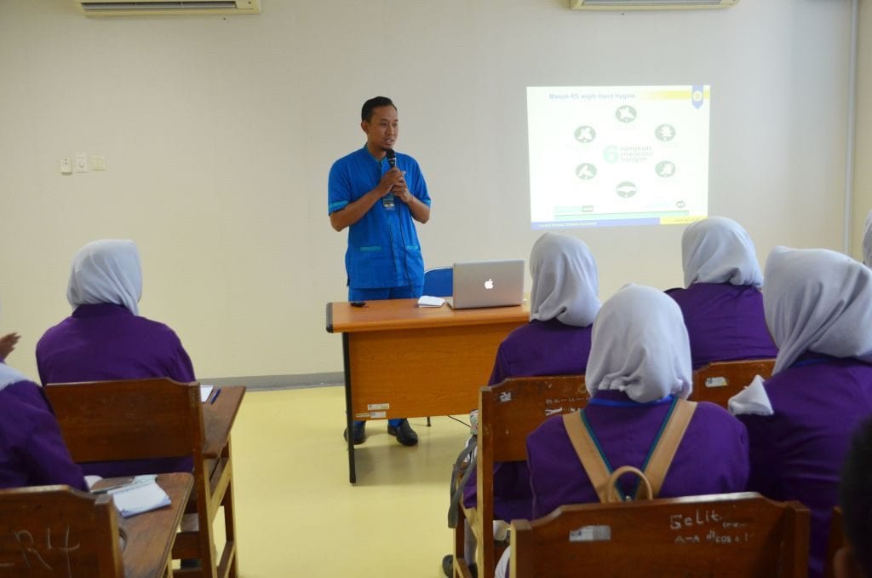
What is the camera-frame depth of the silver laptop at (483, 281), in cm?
321.3
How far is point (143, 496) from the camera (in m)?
1.498
